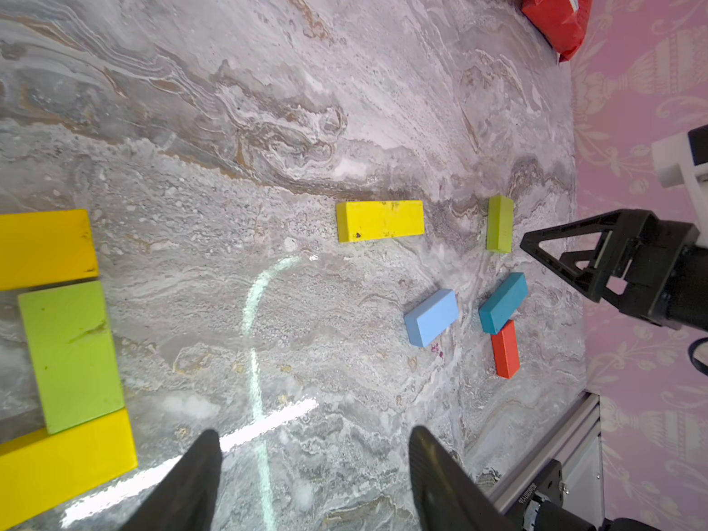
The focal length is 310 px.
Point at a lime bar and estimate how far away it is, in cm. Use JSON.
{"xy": [71, 355], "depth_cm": 13.9}
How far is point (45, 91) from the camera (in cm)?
14.5
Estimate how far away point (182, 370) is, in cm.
18.0
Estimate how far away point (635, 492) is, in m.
0.574
